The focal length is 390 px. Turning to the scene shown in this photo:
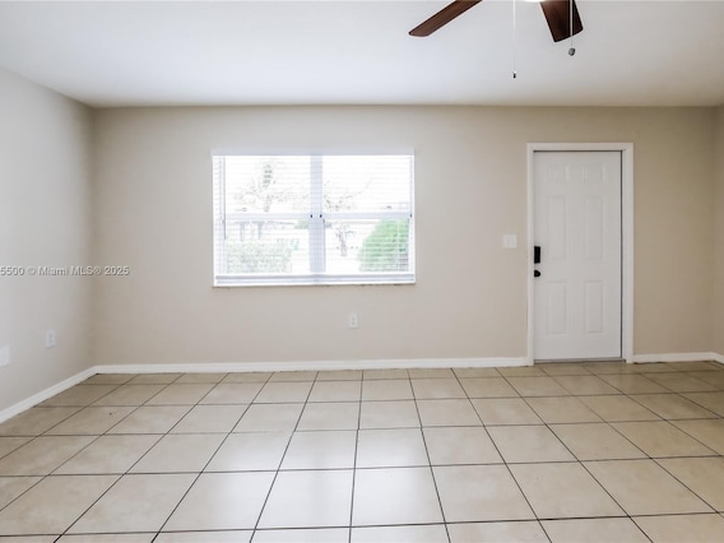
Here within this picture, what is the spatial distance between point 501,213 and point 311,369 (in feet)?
7.52

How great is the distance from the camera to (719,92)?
10.7 feet

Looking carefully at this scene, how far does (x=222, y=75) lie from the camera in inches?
116

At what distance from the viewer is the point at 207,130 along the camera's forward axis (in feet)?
11.9

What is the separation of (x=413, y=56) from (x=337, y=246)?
1.71 m

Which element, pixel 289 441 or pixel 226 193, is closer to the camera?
pixel 289 441

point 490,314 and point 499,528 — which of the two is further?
point 490,314

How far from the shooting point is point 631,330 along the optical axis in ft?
12.1

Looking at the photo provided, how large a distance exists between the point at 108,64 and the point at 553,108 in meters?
3.62

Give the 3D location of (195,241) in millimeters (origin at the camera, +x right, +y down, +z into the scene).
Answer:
(-1520, -274, 3653)

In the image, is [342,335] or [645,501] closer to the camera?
[645,501]

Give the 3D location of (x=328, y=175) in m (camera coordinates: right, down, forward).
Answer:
(-0.31, -0.89, 3.67)

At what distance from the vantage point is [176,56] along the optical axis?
2.65 meters

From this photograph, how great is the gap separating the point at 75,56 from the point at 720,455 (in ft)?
15.0

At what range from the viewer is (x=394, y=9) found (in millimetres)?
2113

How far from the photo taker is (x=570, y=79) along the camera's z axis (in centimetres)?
300

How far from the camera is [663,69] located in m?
2.81

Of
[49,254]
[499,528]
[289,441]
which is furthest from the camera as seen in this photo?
[49,254]

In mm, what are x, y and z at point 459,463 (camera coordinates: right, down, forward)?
(523, 1025, 2089)

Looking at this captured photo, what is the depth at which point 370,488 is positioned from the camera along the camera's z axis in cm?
191

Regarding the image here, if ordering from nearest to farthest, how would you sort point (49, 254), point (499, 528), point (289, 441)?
point (499, 528) → point (289, 441) → point (49, 254)

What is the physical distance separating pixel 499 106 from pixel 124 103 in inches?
132

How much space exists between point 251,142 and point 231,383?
2152 millimetres
